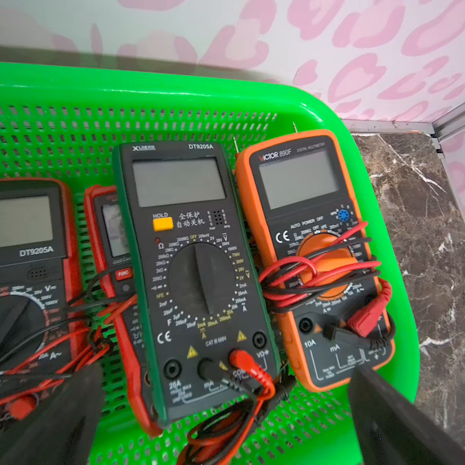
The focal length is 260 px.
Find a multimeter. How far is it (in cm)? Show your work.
Position in the image: (204, 315)
Endpoints: (175, 141), (219, 404)
Apparent size = √((219 - 175)² + (404 - 141)²) = 267 px
Real size ≈ 16.4 cm
Distance = focal length × real size / apparent size = 260 × 16.4 / 267 = 16.0 cm
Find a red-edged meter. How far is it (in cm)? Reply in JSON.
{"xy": [2, 257], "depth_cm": 18.0}
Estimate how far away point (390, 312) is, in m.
0.206
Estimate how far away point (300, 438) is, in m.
0.180
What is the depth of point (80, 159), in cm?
21.7
